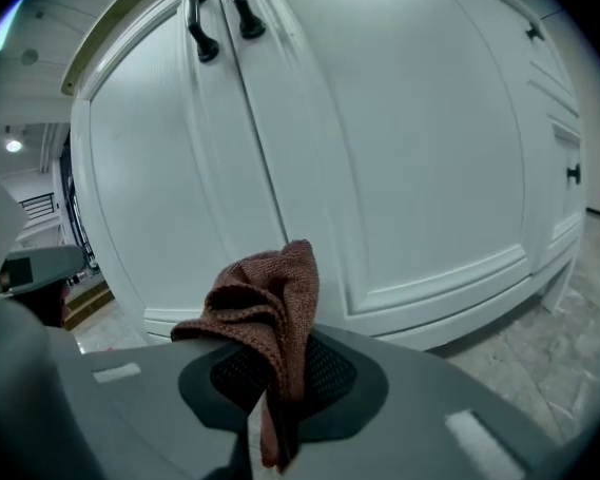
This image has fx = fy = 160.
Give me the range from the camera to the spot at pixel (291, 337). 8.0 cm
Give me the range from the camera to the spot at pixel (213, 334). 6.4 cm
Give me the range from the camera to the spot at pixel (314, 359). 7.8 cm
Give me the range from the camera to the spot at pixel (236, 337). 6.4 cm
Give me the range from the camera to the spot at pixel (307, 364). 8.4 cm
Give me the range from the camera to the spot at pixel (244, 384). 6.4 cm
